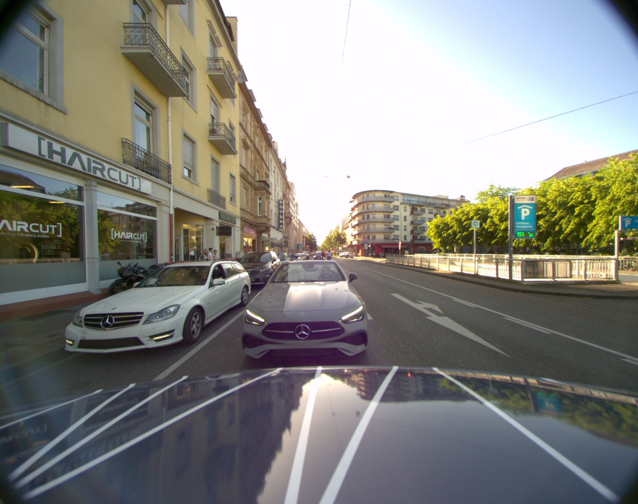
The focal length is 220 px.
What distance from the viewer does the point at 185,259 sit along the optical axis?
610 inches

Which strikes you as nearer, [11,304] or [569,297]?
[11,304]

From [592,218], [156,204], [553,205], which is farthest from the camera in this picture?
[553,205]

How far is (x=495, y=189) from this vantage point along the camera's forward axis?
44.3m

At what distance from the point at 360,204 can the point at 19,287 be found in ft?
208

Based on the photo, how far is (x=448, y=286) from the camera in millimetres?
10831

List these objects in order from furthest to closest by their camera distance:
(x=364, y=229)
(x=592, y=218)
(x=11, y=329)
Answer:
(x=364, y=229)
(x=592, y=218)
(x=11, y=329)

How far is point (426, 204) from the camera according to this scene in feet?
224

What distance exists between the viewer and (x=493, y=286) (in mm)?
10265

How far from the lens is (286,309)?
3184 millimetres

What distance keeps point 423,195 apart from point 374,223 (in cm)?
1958

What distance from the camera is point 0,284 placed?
4855 millimetres

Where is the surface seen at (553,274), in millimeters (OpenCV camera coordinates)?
(9870, 852, 9463)

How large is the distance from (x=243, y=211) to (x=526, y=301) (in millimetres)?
19203

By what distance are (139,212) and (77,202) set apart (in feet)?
15.9

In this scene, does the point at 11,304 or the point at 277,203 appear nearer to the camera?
the point at 11,304

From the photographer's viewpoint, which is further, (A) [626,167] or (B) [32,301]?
(A) [626,167]

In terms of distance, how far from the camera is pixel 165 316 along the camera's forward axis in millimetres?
3532

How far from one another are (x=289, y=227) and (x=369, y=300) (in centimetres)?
4583

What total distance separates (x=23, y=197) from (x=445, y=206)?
262ft

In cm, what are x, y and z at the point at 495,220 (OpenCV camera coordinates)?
(1936, -377, 2475)

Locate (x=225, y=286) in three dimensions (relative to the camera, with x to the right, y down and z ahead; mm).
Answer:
(-2333, 794, 5541)

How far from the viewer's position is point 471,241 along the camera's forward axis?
89.7 ft
